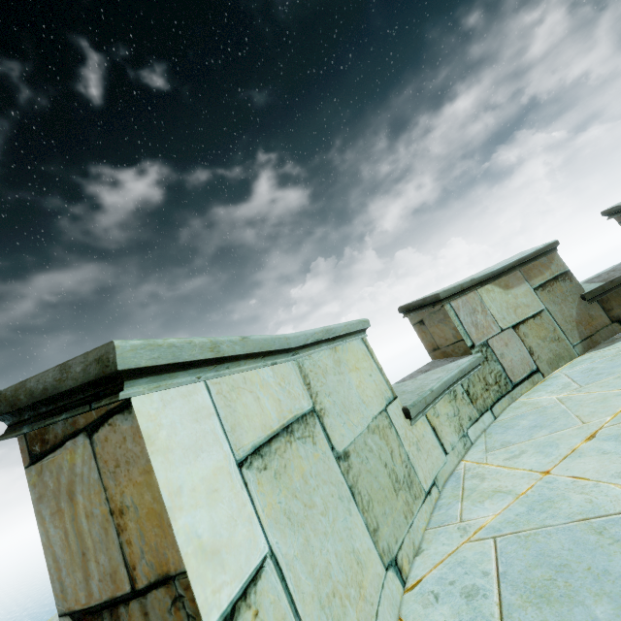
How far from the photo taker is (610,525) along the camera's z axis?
1.36m

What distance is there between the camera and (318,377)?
1.92 meters

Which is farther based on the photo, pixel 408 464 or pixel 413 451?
pixel 413 451

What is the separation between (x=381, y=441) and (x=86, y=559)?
1637 mm

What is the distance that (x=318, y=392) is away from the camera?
72.8 inches

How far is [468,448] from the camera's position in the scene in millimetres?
2793

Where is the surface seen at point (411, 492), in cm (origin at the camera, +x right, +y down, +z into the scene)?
(67, 120, 205)

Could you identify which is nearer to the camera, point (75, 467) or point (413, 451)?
point (75, 467)

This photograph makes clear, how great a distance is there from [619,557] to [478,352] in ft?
8.12

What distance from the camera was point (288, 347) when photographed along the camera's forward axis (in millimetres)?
1732

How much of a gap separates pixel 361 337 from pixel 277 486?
1.60m

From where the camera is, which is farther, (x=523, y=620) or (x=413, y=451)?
(x=413, y=451)

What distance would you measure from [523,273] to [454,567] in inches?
149

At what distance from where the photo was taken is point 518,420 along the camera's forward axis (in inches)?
114

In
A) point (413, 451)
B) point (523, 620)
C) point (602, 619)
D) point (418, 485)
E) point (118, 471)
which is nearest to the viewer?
point (118, 471)

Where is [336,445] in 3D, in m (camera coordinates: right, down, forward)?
(0.14, 0.75, 1.73)

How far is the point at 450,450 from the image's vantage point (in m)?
2.64

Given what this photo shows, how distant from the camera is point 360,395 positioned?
216 centimetres

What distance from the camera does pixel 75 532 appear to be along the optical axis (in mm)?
917

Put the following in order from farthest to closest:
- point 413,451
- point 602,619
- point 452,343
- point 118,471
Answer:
point 452,343, point 413,451, point 602,619, point 118,471

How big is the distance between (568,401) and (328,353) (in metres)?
2.33

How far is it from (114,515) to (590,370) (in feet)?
13.8

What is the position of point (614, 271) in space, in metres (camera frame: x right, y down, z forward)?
(4.31, -0.56, 4.40)
